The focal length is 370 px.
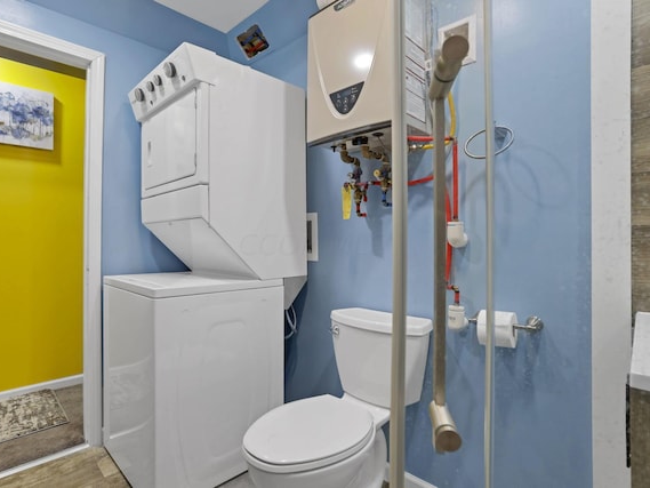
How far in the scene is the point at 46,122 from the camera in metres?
2.63

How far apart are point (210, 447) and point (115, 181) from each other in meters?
1.52

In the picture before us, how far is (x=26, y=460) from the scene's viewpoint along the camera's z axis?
1.78 meters

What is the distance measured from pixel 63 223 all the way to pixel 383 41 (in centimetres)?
269

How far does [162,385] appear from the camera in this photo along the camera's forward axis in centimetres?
143

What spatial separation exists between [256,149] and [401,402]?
58.1 inches

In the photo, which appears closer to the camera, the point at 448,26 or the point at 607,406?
the point at 448,26

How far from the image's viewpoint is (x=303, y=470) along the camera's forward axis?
43.8 inches

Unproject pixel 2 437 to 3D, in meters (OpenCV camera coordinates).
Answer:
(-1.81, 1.08, 1.98)

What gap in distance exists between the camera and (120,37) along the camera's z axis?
6.84 feet

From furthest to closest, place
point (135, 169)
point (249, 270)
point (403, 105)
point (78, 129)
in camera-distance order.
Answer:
point (78, 129)
point (135, 169)
point (249, 270)
point (403, 105)

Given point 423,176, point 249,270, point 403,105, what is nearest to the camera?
point 403,105

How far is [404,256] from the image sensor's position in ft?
1.84

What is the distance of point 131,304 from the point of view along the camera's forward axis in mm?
1610

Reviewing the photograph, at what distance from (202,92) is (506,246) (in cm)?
137

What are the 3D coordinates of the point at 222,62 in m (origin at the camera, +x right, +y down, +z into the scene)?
(-0.47, -0.83, 1.66)

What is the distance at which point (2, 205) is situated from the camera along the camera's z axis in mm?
2469

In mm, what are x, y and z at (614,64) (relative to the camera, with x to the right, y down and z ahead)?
(828, -515, 1080)

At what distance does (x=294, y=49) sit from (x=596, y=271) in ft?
6.21

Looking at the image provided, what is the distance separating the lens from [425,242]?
2.47 ft

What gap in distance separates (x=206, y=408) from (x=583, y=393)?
1388 millimetres

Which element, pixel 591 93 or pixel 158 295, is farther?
pixel 158 295
